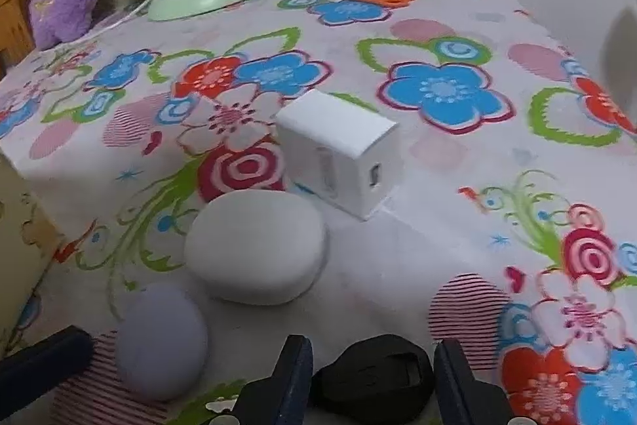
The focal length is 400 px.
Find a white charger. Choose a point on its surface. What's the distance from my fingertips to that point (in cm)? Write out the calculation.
Where the fingertips would meet: at (376, 359), depth ≈ 12.9 cm
White charger: at (341, 149), depth ≈ 14.3 cm
Forward = object depth − fingertip depth = 14.3 − 12.9 = 1.4 cm
Right of the fingertips ≈ -1.2 cm
Down from the fingertips ≈ -7.2 cm
Distance = √(forward² + right² + down²) = √(1.4² + (-1.2)² + (-7.2)²) = 7.4 cm
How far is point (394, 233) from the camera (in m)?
0.16
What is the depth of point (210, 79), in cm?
25.3
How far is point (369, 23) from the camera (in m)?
0.30
